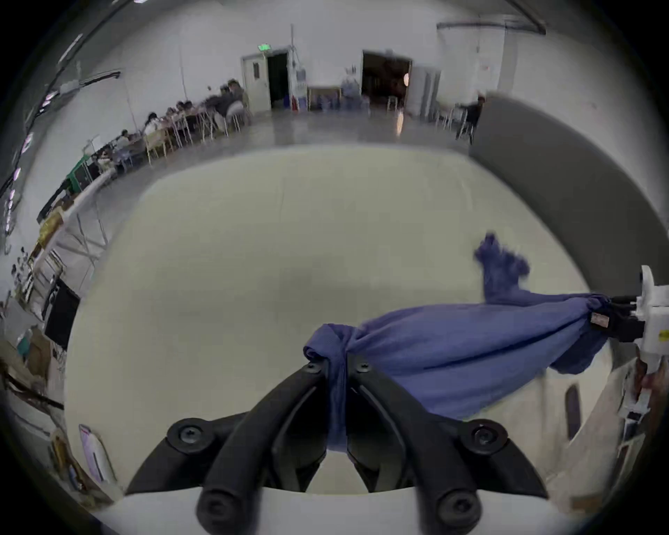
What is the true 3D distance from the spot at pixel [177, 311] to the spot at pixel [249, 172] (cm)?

53.4

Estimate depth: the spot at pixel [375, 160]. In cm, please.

67.3

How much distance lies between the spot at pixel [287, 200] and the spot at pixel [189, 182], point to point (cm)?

51.7

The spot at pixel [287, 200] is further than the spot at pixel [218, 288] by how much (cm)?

16.4

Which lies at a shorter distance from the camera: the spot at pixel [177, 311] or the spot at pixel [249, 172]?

spot at pixel [177, 311]

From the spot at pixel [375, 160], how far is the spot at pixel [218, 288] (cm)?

67.4

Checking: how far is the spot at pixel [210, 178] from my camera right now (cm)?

62.0

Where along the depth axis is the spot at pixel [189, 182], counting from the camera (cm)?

62.4

